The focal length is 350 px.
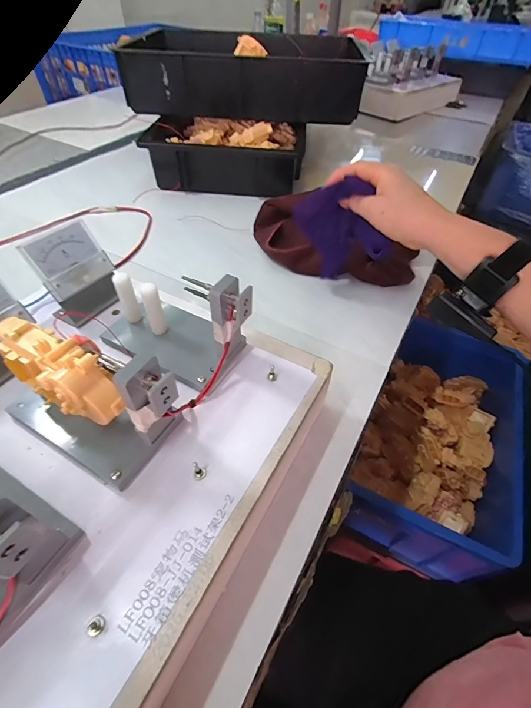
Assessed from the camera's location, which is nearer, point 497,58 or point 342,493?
point 342,493

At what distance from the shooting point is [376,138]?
101.9 cm

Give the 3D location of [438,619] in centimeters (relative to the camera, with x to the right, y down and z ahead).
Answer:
(19.0, 29.1, 37.9)

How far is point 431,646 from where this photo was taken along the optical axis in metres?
0.367

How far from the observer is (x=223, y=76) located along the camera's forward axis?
0.655m

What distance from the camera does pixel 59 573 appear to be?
20.6 cm

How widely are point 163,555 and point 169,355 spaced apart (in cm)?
16.0

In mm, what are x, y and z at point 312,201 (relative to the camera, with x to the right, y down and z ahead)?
(58, -188, 425)

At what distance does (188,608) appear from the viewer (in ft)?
0.643

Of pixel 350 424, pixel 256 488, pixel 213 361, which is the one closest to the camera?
pixel 256 488

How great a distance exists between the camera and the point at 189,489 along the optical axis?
24.0 centimetres

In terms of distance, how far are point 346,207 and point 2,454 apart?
1.363 feet

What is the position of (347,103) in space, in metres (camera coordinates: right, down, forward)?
(0.160, -0.487, 0.672)

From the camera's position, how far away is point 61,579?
0.204 metres

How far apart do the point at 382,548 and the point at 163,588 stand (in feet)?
2.259

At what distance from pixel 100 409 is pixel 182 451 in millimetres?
70

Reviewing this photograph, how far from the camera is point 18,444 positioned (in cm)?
25.8

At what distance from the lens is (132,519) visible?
22.6cm

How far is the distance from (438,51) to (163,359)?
157.1 centimetres

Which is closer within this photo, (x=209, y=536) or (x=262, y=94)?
(x=209, y=536)

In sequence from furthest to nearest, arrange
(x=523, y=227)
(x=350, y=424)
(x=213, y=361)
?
(x=523, y=227) → (x=350, y=424) → (x=213, y=361)

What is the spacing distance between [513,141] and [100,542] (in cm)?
194.7

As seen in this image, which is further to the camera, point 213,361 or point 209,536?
point 213,361
